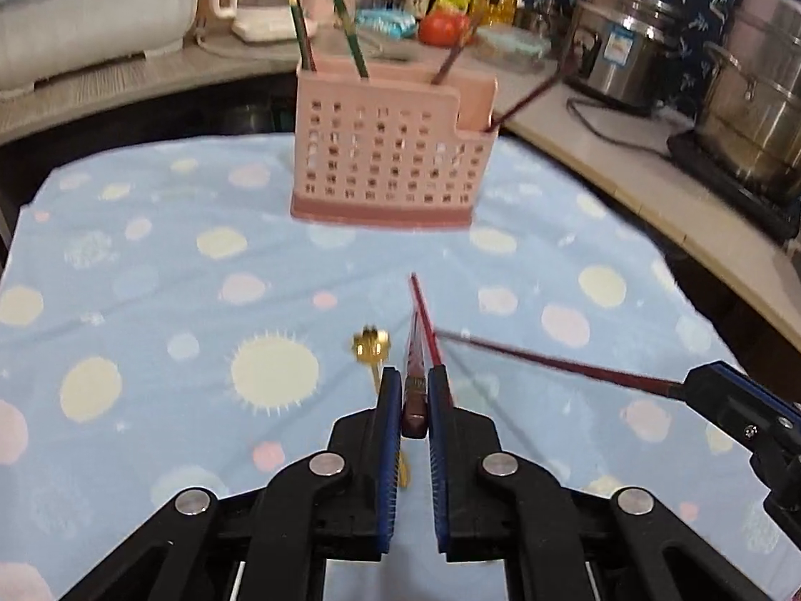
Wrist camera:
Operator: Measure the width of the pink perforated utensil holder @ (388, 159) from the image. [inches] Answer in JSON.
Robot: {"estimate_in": 7.0}
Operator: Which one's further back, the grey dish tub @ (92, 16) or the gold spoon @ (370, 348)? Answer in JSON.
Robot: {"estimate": "grey dish tub"}
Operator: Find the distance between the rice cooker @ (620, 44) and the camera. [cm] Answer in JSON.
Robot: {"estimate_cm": 71.3}
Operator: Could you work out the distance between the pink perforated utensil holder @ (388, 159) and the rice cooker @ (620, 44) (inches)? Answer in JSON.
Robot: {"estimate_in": 25.0}
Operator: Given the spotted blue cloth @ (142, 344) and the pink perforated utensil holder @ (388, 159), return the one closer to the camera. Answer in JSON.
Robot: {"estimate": "spotted blue cloth"}
